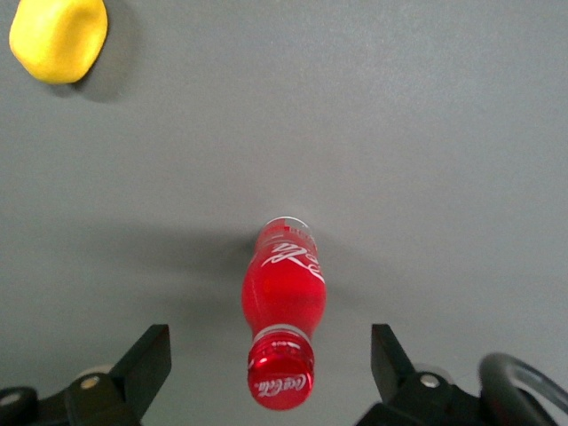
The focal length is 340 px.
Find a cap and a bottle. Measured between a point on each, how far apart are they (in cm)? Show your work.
Cap: at (280, 357), depth ≈ 11.5 cm
Bottle: at (282, 286), depth ≈ 16.6 cm
Offset in the image plane ≈ 1.4 cm
Depth offset = 16.6 - 11.5 = 5.1 cm
Straight-line distance = √(offset in the image plane² + depth offset²) = √(1.4² + 5.1²) = 5.3 cm
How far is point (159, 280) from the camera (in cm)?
31.7
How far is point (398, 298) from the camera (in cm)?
32.7
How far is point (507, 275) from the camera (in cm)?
32.5
